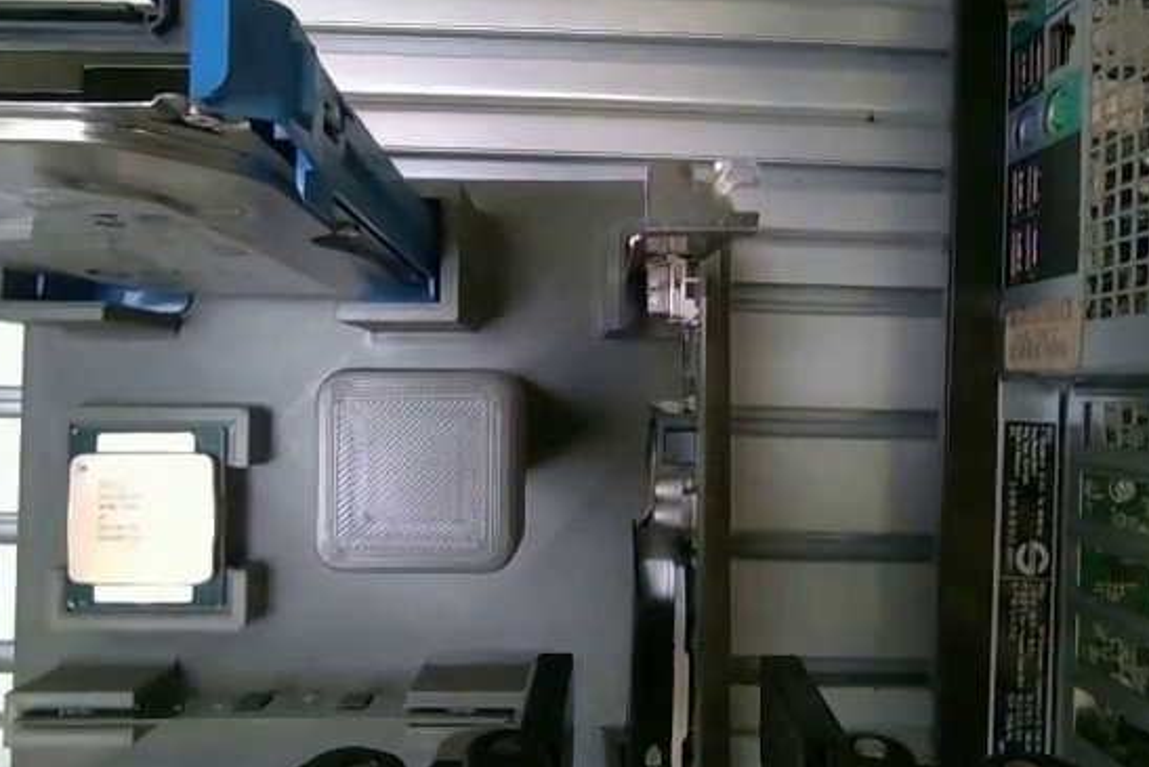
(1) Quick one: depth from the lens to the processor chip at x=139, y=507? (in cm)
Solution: 23.1
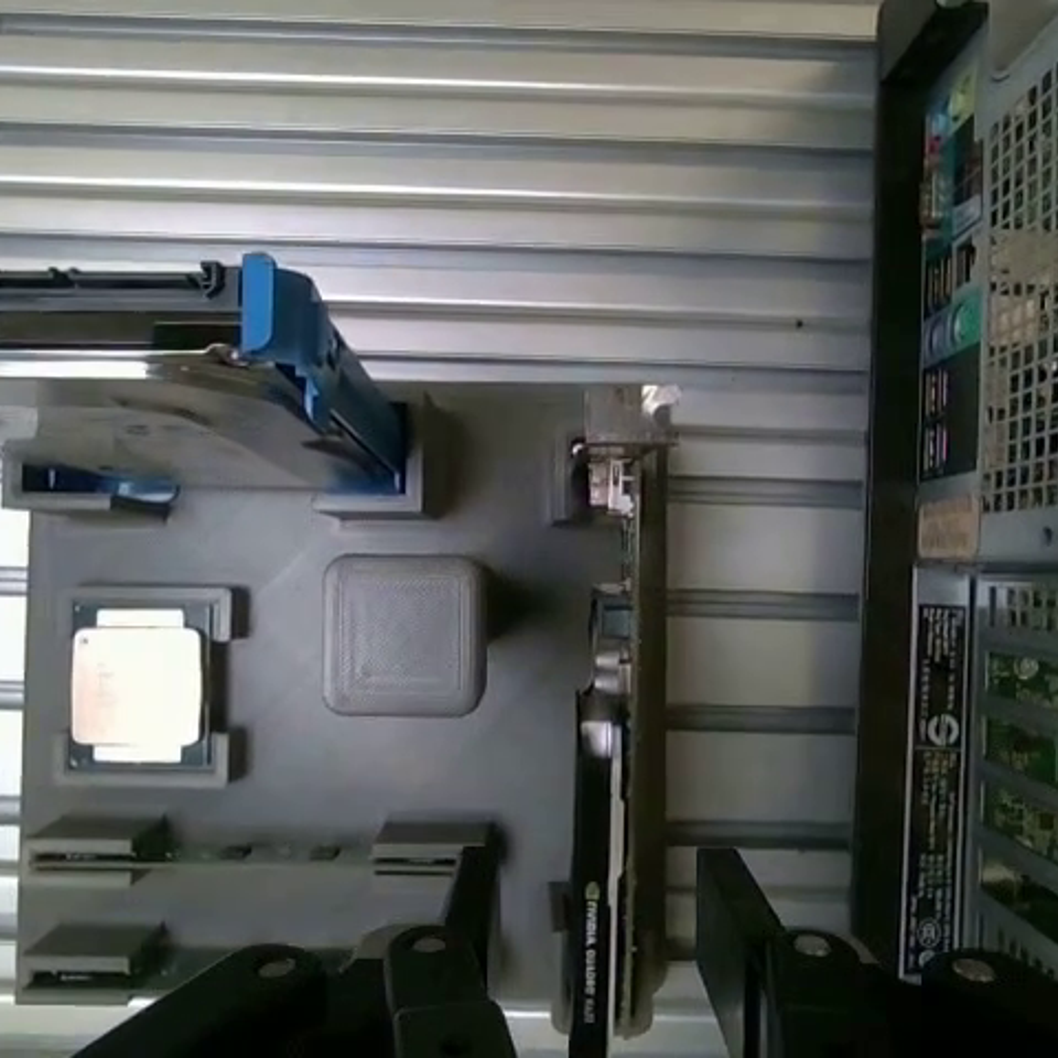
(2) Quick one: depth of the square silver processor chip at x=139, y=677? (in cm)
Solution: 27.2
